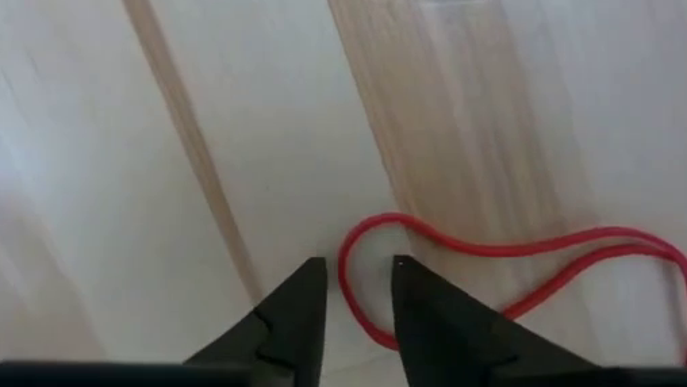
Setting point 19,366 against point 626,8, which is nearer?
point 19,366

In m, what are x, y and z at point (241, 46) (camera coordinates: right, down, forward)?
(-0.023, -0.033, 0.097)

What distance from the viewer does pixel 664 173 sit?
4.05 inches

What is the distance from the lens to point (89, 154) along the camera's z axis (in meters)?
0.103

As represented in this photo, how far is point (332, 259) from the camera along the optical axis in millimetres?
109

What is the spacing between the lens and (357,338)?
0.114 m

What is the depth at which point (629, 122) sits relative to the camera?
0.100 m

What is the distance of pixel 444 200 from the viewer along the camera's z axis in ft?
0.345

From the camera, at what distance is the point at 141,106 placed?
10.1 cm

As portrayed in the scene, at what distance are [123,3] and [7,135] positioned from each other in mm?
45

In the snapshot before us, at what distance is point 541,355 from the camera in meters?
0.062

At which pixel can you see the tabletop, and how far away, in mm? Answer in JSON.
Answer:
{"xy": [48, 131], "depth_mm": 102}

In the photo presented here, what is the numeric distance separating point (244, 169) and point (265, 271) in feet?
0.086

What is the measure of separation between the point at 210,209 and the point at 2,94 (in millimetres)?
57

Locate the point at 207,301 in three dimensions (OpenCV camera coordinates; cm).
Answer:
(-3.6, 2.8, 11.2)

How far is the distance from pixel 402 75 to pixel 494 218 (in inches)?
1.57

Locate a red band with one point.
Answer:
(519, 249)

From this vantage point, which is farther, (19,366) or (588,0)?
(588,0)
